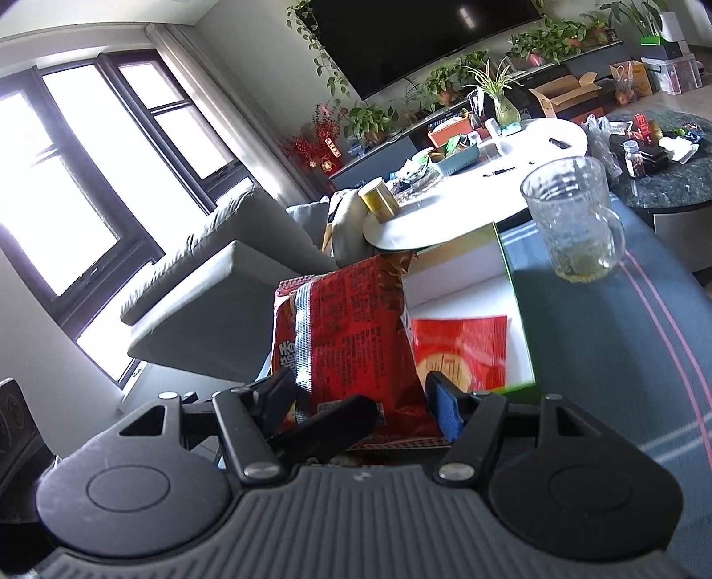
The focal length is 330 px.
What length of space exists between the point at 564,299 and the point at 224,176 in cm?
224.3

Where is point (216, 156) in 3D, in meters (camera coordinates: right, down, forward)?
(-1.030, -1.016, 2.089)

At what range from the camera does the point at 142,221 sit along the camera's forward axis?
1405mm

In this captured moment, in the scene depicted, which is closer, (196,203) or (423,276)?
(423,276)

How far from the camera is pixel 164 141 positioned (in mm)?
1595

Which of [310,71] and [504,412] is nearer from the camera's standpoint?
[504,412]

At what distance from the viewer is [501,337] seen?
0.282m

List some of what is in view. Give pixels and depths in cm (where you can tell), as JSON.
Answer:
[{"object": "green box", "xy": [513, 308]}, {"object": "flatter red packet", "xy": [463, 352], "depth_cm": 25.8}, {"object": "red snack bag", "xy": [352, 339], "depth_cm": 13.8}, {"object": "glass mug", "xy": [574, 218]}]

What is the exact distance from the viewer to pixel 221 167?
2031mm

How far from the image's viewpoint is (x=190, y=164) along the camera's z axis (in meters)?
1.744

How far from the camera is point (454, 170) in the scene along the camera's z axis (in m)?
0.929

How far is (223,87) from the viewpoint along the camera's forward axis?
77.95 inches

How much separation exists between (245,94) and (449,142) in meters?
1.933

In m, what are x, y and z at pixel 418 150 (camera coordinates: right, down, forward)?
(0.418, -1.042, 2.170)

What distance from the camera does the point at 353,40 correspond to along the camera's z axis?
184.6 cm

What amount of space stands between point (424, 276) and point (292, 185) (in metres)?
2.100

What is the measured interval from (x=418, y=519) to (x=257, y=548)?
0.083 feet

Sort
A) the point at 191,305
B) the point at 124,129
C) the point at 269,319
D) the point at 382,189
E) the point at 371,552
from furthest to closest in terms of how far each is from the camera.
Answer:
the point at 124,129 > the point at 382,189 > the point at 269,319 > the point at 191,305 > the point at 371,552
